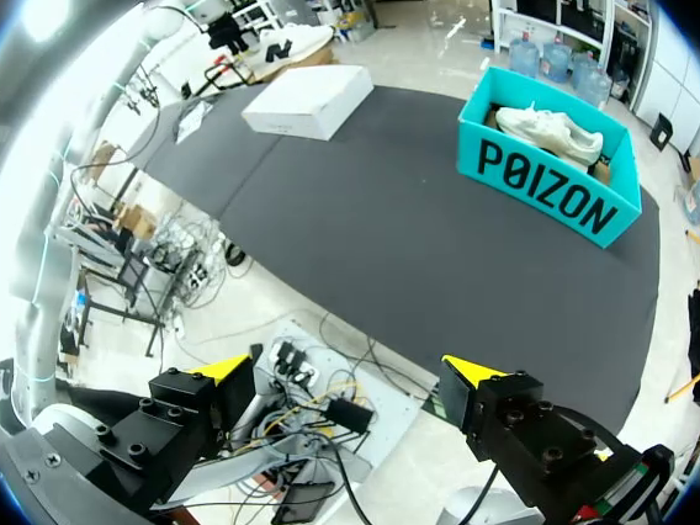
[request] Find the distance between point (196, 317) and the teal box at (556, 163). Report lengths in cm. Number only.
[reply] 204.5
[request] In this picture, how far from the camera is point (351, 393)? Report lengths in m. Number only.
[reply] 1.049
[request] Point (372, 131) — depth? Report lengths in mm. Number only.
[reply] 668
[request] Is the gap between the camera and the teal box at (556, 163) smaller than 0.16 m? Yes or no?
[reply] No
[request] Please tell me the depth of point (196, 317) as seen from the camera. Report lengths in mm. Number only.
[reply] 1628
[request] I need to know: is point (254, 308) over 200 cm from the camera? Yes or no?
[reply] No
